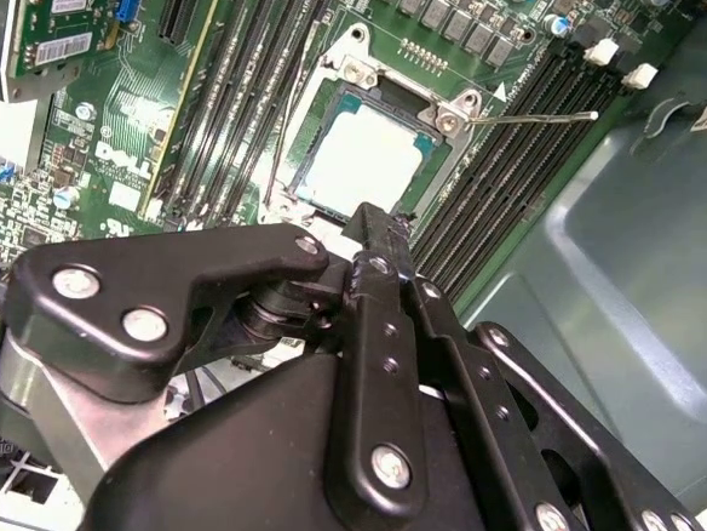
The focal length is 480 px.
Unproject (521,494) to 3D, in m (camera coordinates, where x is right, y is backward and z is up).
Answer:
(0.024, -0.069, -0.033)

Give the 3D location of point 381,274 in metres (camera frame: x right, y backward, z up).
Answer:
(0.007, -0.118, -0.002)

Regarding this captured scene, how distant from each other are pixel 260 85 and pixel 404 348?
153 mm

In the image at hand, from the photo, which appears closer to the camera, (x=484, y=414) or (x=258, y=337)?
(x=484, y=414)

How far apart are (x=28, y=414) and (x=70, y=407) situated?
0.047 feet

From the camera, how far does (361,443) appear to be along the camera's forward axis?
0.063 m

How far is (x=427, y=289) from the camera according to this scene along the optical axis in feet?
0.435

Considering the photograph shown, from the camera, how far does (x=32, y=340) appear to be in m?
0.063

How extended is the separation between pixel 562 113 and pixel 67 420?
21.5 centimetres

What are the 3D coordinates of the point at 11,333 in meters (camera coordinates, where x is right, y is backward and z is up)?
(-0.048, -0.065, -0.010)

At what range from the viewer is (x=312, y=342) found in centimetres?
11.4

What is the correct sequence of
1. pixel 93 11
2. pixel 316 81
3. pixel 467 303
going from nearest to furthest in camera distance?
pixel 93 11 → pixel 316 81 → pixel 467 303

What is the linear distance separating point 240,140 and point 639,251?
0.558 feet

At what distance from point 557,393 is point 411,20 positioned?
6.06 inches

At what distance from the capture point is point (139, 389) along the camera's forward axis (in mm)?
65

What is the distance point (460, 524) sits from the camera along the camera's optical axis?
0.223 ft

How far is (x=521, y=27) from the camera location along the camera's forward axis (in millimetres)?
194

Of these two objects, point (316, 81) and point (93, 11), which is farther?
point (316, 81)

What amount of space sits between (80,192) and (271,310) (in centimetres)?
17.3

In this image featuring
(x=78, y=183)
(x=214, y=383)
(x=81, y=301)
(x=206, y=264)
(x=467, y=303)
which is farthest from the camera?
(x=214, y=383)

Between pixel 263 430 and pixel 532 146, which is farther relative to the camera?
pixel 532 146

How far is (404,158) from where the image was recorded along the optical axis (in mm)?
214

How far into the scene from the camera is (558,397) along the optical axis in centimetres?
10.8
